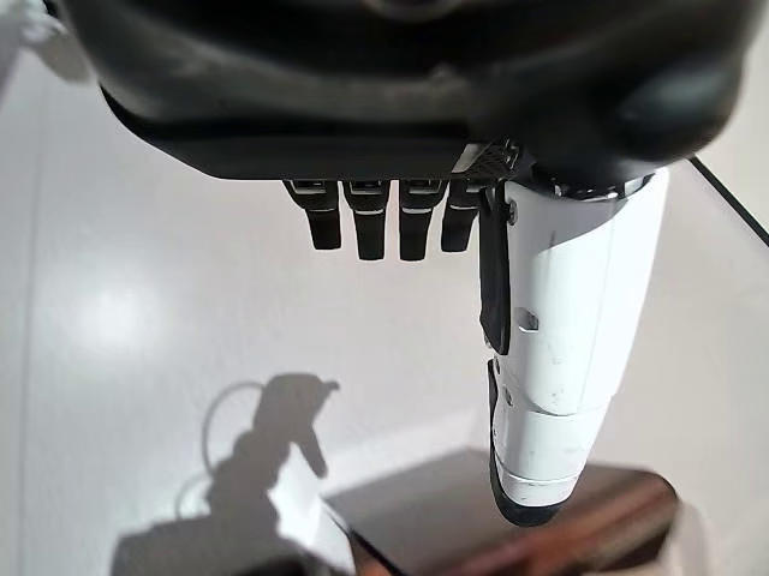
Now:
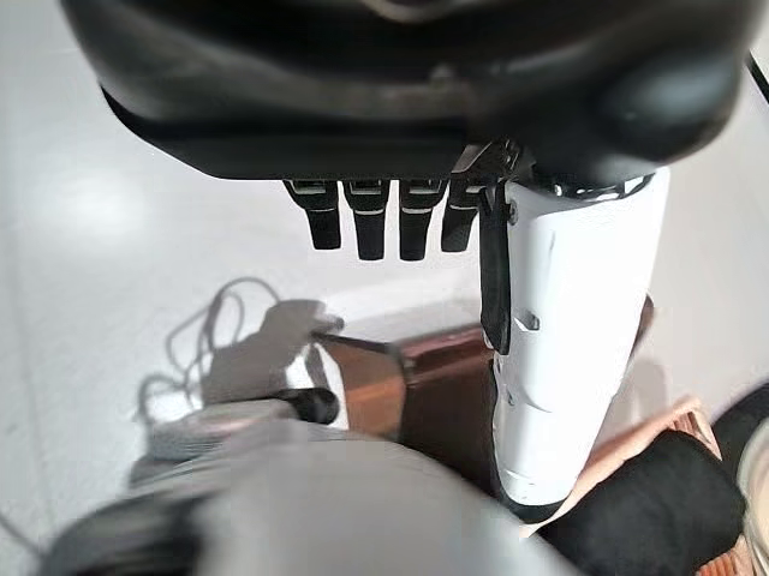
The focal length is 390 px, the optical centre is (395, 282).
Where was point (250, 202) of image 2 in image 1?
[259, 358]
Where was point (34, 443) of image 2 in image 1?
out of view
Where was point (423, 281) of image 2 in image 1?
[430, 430]
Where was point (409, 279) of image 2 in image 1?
[414, 428]
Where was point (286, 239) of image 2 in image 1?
[293, 394]
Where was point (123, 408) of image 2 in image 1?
out of view
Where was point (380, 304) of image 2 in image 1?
[386, 460]
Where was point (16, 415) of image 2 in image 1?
out of view
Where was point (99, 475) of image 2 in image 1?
out of view
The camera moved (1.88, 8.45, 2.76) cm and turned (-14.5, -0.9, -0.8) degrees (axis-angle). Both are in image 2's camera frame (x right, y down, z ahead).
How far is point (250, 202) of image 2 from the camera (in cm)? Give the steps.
In image 1: (259, 358)
Lens distortion: small
With the camera's turn undone = (259, 358) rotated by (14.5, 0.9, 0.8) degrees = (268, 256)
Shift in y = 256 − 202 = 54 px
Pixels from centre = 256 − 282 = -26 px
Depth = (focal length × move down − pixels from centre × move ahead) / shift = (390 × 8.45 − (-26) × 2.76) / 54 = (3295.5 − (-71.76)) / 54 = 3367.26 / 54 = 62.4 cm
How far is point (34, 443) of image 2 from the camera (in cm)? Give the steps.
In image 1: out of view, so can't triangulate
Depth by eye ≈ 45.7 cm
